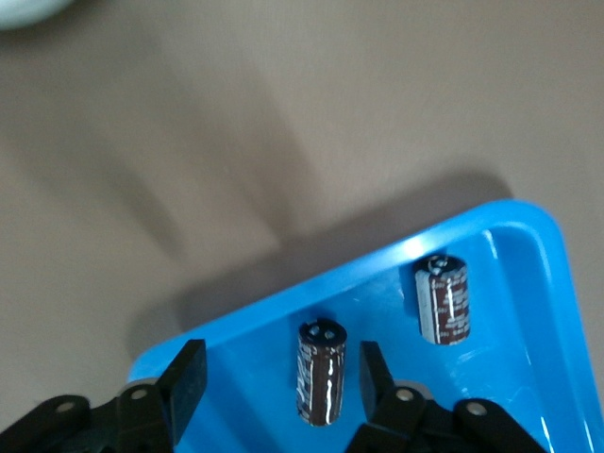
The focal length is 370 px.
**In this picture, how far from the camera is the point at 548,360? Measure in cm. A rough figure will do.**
24

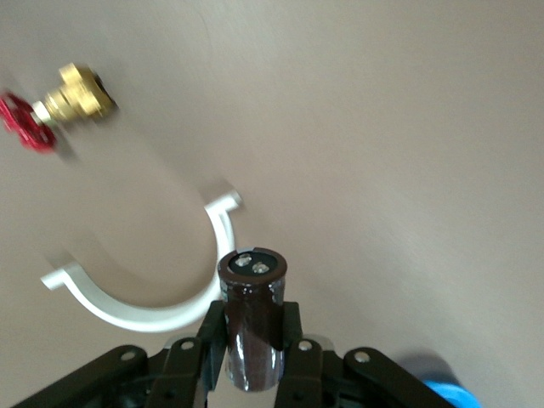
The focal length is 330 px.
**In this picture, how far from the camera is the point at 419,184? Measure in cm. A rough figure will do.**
29

